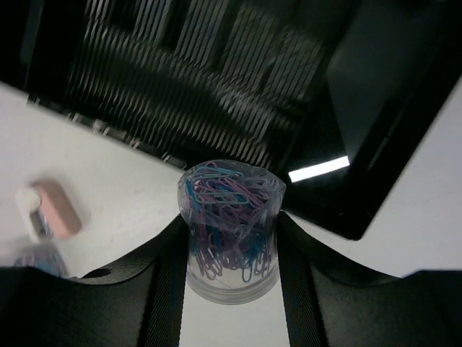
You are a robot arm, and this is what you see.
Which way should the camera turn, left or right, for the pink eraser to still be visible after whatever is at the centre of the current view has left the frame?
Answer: left
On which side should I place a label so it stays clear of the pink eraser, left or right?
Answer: right
